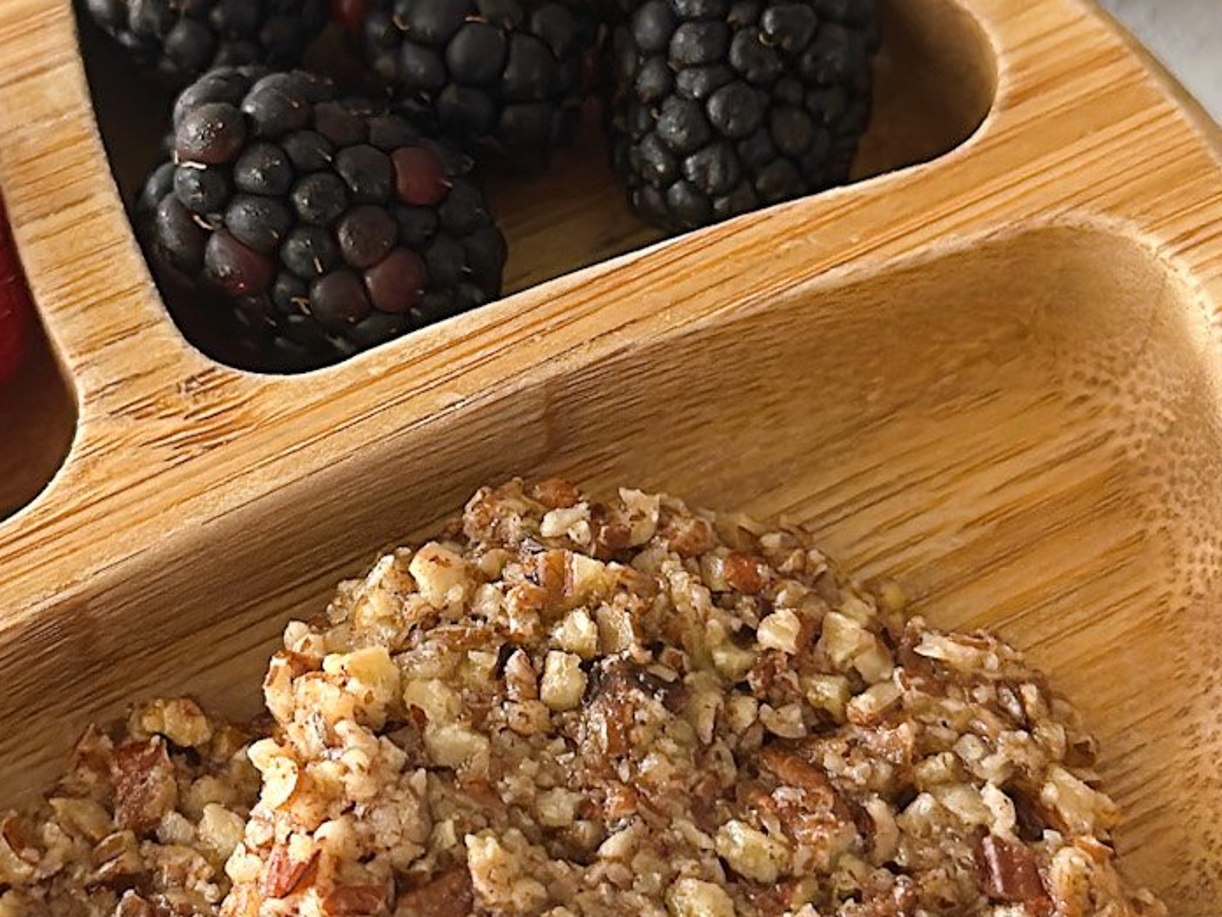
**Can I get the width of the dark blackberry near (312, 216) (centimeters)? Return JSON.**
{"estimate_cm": 2.0}

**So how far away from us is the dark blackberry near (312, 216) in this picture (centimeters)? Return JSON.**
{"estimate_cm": 28.7}

